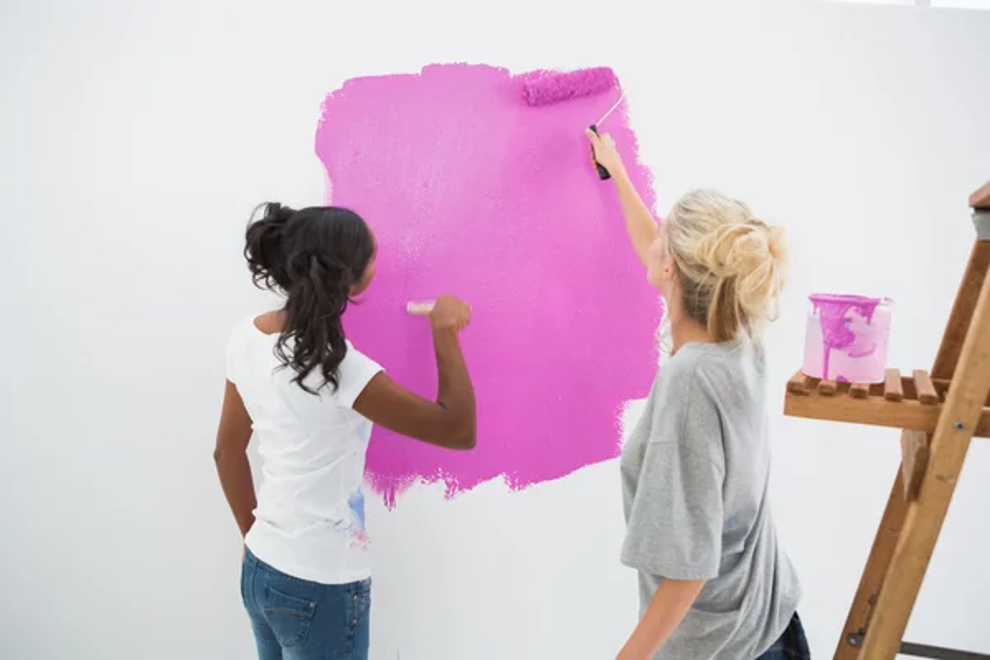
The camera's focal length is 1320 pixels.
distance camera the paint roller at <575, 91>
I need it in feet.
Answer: Roughly 10.4 feet
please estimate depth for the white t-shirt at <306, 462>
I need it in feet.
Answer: Roughly 9.5 feet
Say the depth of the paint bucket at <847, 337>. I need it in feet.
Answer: Roughly 8.4 feet
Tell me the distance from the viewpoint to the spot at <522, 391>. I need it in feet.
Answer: Roughly 10.7 feet
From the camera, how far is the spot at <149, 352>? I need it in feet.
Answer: Roughly 11.1 feet
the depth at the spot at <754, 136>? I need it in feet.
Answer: Roughly 10.4 feet
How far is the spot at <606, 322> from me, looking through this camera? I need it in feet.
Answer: Roughly 10.6 feet
